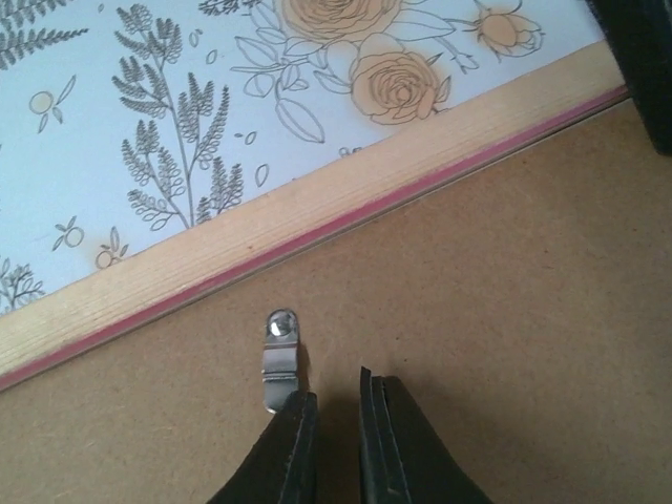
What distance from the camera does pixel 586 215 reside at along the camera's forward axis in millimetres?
117

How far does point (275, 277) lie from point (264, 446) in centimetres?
5.8

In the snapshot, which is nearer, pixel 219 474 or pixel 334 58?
pixel 219 474

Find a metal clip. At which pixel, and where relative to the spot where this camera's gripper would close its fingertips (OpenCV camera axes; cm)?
(280, 357), offset (-1.4, -0.9, 1.5)

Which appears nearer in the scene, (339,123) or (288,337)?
(288,337)

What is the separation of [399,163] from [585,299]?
0.191 ft

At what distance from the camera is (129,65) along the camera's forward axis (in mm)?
148

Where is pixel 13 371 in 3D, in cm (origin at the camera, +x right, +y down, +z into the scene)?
(-8.6, 3.2, 11.7)

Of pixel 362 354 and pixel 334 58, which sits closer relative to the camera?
pixel 362 354

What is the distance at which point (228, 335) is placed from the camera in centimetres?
11.5

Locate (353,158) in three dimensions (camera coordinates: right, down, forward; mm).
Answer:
(5, -26, 128)

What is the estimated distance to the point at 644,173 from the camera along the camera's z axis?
4.67 inches

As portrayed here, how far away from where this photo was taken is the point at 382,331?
0.11 m

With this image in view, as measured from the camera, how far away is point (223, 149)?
0.445 feet

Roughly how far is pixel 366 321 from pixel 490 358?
1.21 inches

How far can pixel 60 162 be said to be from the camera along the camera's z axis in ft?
0.46

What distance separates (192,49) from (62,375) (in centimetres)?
10.7

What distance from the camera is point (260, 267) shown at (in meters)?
0.12
